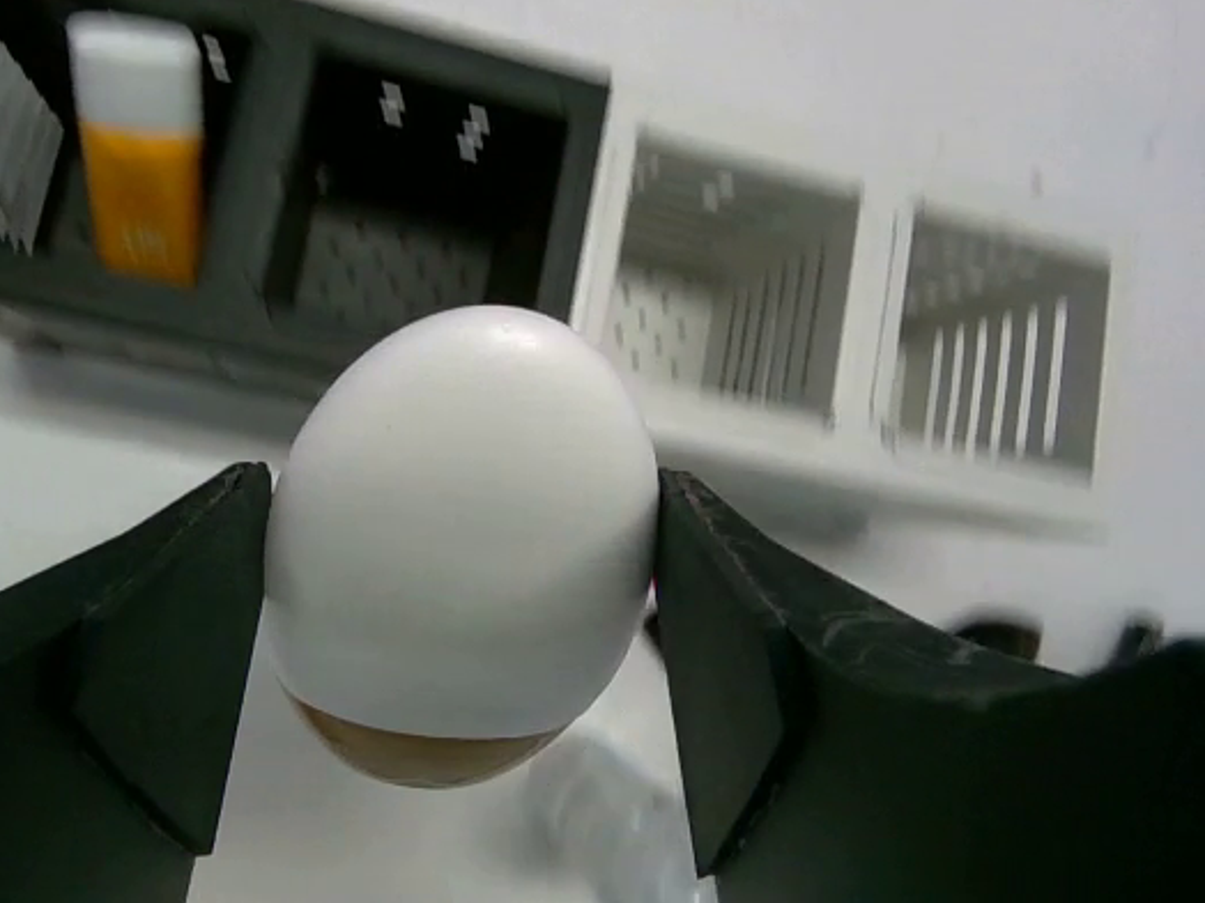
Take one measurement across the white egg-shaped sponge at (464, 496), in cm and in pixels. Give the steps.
Real span ≈ 7.1 cm
Opposite edges: (438, 737), (486, 305)
Span in pixels = √((486 - 438)² + (737 - 305)²) = 435 px
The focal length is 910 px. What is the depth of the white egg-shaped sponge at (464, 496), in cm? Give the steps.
Depth = focal length · real span / span in pixels = 910 · 7.1 / 435 = 14.9 cm
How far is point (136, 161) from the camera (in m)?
0.265
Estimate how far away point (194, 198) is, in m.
0.268
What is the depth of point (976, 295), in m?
0.335
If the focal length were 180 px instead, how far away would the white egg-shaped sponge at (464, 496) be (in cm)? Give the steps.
Depth = focal length · real span / span in pixels = 180 · 7.1 / 435 = 2.9 cm
